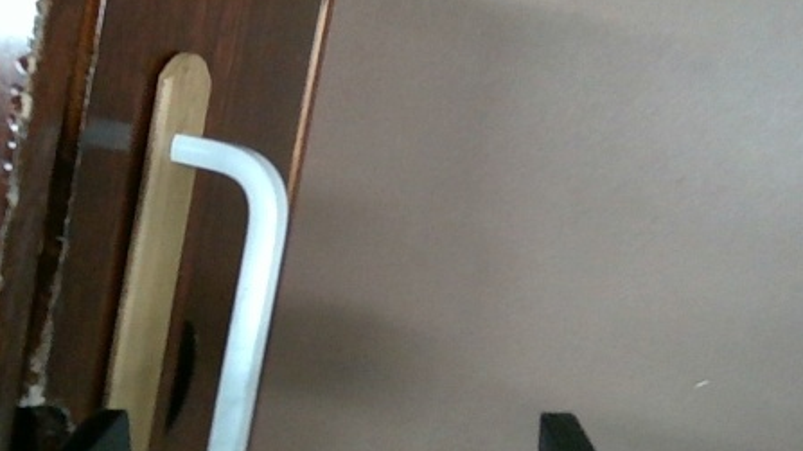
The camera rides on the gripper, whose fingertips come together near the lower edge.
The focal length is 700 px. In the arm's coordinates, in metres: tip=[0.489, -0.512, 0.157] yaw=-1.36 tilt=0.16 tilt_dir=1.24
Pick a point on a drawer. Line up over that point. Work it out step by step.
Drawer: pixel (151, 284)
Going straight down, the gripper lands at: (404, 314)
Error right in the picture ≈ -0.049 m
Error up in the picture ≈ 0.037 m
Picture right, in the arm's axes = (cos(yaw), sin(yaw)) = (cos(-1.36), sin(-1.36)) = (0.209, -0.978)
Picture up, in the arm's axes = (-sin(yaw), cos(yaw)) = (0.978, 0.209)
Move = error right × picture right + error up × picture up = -0.049 × (0.209, -0.978) + 0.037 × (0.978, 0.209) = (0.026, 0.056) m
Goal = tip + move = (0.489, -0.512) + (0.026, 0.056) = (0.515, -0.456) m
Distance to move = √(0.026² + 0.056²) = 0.062 m
Lined up before the move (within 0.02 m)? 0.062 ≥ 0.02, so no
